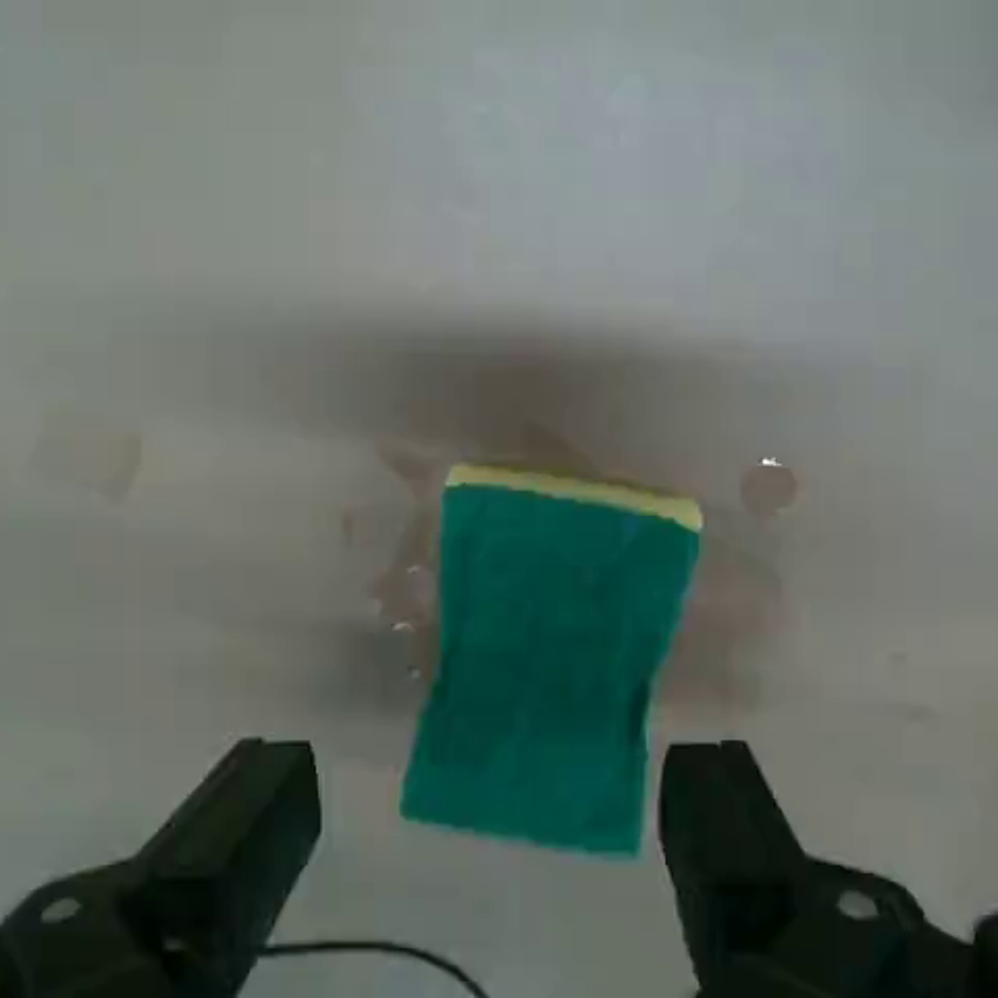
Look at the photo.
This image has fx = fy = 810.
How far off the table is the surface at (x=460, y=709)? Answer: 2.7 centimeters
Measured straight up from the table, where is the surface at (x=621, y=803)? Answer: 3.3 centimeters
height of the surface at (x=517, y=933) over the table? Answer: 0.0 centimeters
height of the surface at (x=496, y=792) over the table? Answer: 3.1 centimeters
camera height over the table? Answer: 22.1 centimeters
